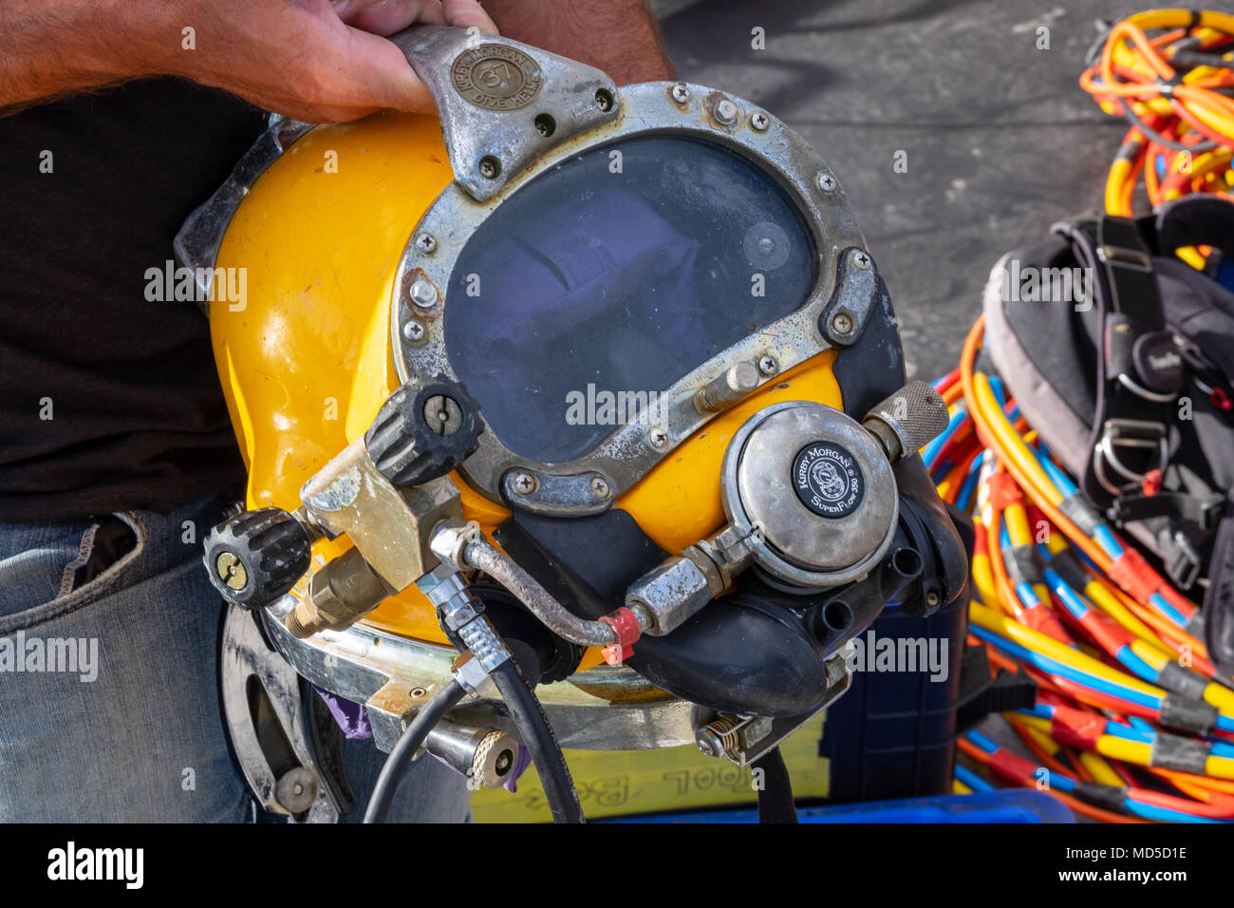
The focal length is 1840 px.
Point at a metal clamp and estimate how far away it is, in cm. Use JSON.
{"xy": [504, 99], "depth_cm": 77.6}
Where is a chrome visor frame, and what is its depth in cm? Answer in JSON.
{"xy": [679, 398], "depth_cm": 76.9}
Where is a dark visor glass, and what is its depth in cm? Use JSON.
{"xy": [618, 288], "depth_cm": 78.1}
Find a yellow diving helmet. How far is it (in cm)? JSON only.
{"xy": [553, 427], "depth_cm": 76.7}
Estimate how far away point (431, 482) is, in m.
0.715
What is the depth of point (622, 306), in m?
0.779
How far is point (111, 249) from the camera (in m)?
0.854
